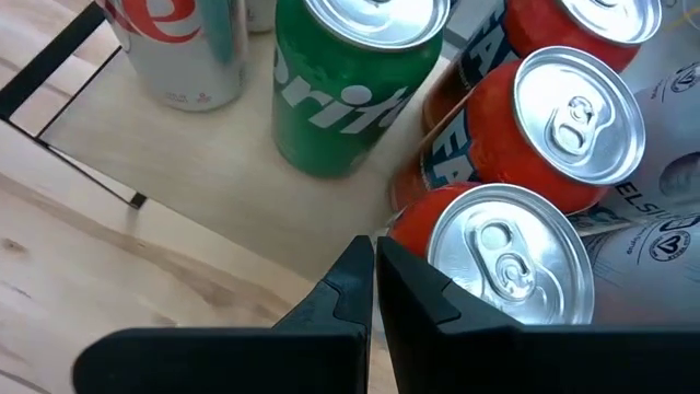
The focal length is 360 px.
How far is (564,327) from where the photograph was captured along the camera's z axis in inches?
1.41

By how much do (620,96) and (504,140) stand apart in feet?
0.165

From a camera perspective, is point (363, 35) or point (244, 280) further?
point (244, 280)

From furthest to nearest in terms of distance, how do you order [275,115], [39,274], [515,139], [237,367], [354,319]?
1. [39,274]
2. [275,115]
3. [515,139]
4. [354,319]
5. [237,367]

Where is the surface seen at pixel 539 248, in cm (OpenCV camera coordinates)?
(5.8, 1.7, 10.7)

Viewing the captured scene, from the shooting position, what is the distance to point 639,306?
4.11 inches

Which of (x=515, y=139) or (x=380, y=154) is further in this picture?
(x=380, y=154)

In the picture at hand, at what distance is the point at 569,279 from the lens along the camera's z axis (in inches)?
4.18

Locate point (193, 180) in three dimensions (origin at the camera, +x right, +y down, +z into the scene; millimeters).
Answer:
(-92, -8, 211)

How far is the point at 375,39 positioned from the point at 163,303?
30.5 centimetres

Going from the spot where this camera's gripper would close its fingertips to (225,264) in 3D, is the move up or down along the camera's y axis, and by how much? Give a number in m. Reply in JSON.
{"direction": "down", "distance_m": 0.048}

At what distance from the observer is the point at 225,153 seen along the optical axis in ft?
0.717

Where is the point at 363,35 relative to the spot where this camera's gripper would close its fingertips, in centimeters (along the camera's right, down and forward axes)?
(-0.5, -7.0, 0.6)

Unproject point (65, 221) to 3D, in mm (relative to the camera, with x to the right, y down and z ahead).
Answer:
(-255, 25, 318)

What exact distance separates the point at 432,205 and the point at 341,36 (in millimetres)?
61

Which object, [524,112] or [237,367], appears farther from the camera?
[524,112]

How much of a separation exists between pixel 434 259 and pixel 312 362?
7.1 centimetres

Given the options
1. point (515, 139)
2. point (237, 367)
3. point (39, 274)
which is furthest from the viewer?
point (39, 274)

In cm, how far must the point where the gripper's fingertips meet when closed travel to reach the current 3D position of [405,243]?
1.1

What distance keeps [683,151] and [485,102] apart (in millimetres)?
70

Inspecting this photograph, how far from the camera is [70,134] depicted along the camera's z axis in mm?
203

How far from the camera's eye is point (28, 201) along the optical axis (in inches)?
12.45

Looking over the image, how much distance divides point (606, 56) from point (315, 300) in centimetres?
15.8

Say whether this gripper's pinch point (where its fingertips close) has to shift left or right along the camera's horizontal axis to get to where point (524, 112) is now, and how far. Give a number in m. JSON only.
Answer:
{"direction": "right", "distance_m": 0.050}

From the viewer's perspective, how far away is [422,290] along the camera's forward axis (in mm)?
71

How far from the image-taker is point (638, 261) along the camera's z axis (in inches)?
4.29

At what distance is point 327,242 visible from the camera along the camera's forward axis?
0.217 m
